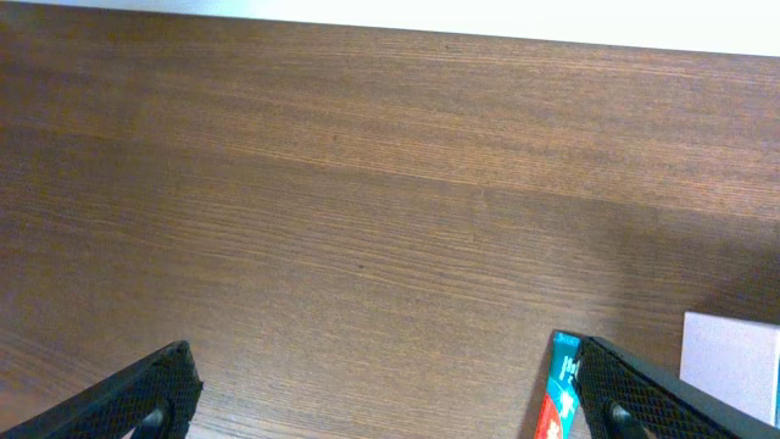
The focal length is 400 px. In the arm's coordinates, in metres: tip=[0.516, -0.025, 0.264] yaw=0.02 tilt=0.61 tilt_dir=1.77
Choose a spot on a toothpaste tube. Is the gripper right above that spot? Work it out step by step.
Toothpaste tube: at (562, 401)
Going straight down, the gripper lands at: (424, 300)
Offset right in the image ~ 0.112 m
Offset up in the image ~ -0.079 m
Image right, in the arm's axes = (cos(yaw), sin(yaw)) = (cos(0.02), sin(0.02)) = (1.000, 0.020)
Image up, in the arm's axes = (-sin(yaw), cos(yaw)) = (-0.020, 1.000)
Move = offset right * image right + offset up * image up = 0.112 * (1.000, 0.020) + (-0.079) * (-0.020, 1.000) = (0.114, -0.077) m
Target = tip + move = (0.516, -0.025) + (0.114, -0.077) = (0.630, -0.102) m
Length of the move = sqrt(0.114**2 + (-0.077)**2) = 0.138 m
Lined up (within 0.02 m)? 0.138 >= 0.02, so no
